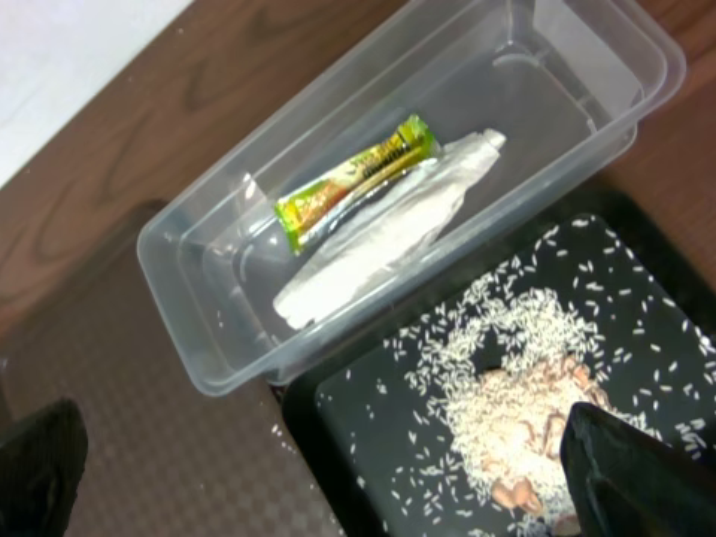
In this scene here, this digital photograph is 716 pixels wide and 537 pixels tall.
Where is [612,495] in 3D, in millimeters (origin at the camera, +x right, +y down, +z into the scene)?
(43, 38, 85)

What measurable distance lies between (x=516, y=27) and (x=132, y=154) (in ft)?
1.180

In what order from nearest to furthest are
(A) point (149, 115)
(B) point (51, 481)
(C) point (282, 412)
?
(B) point (51, 481), (C) point (282, 412), (A) point (149, 115)

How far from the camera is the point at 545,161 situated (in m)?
0.343

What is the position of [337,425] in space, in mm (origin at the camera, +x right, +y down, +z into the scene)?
(-16, 121, 374)

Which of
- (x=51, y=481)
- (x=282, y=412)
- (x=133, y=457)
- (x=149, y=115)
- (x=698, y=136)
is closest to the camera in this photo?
(x=51, y=481)

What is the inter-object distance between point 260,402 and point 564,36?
34.0cm

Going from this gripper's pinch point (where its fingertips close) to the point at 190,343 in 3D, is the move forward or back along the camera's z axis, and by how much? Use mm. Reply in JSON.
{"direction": "forward", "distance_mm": 221}

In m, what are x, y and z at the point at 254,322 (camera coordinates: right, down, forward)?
(-0.087, 0.045, 0.398)

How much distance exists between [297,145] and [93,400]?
1.049 feet

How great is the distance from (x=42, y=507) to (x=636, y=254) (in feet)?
1.122

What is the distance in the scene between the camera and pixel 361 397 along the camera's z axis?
1.214 ft

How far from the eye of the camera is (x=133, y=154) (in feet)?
1.516

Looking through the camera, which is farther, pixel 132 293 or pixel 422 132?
pixel 132 293

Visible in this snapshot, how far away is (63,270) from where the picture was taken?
1.564ft

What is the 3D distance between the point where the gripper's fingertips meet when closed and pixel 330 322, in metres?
0.215

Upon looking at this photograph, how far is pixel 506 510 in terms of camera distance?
1.093 ft

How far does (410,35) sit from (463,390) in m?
0.239

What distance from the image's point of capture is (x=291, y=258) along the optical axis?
395mm

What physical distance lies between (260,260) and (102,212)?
193 mm

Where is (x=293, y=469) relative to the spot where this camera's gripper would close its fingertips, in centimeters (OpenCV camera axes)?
(-4.4, 12.5, 28.6)

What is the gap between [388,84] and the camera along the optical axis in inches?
13.86

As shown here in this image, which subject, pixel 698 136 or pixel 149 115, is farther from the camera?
pixel 149 115

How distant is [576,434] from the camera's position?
0.095 meters

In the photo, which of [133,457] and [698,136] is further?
[133,457]

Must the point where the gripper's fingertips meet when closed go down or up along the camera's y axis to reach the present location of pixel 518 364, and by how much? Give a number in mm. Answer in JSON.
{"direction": "down", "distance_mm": 31}

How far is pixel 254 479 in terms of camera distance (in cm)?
39.0
